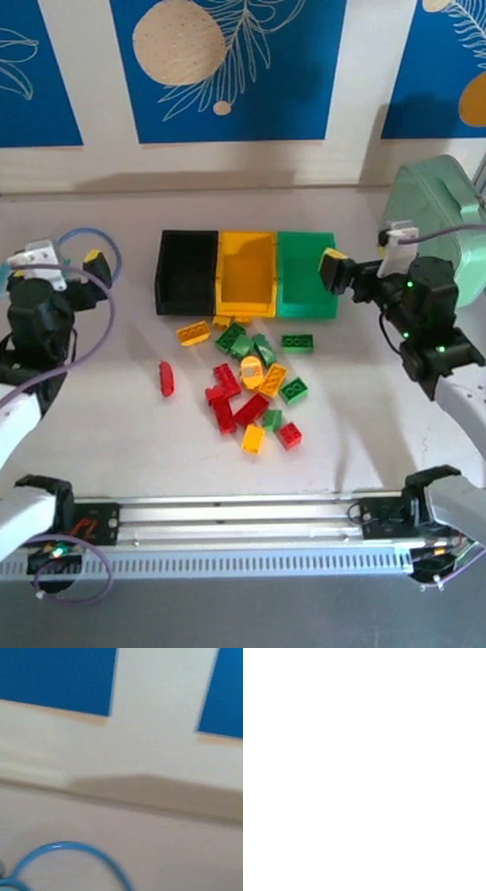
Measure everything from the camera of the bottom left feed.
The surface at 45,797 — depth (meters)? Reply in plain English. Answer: The range from the camera to the surface at 45,797 is 0.541 m.
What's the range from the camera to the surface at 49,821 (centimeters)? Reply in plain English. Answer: From the viewpoint of this photo, the surface at 49,821 is 49.3 cm away.
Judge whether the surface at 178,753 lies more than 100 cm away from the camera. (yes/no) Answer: no
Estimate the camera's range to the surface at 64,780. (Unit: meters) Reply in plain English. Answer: The surface at 64,780 sits 0.563 m from the camera.
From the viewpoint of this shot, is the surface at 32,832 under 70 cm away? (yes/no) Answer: yes
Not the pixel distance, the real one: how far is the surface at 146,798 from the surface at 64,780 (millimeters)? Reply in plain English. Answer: The surface at 146,798 and the surface at 64,780 sit about 134 mm from each other.
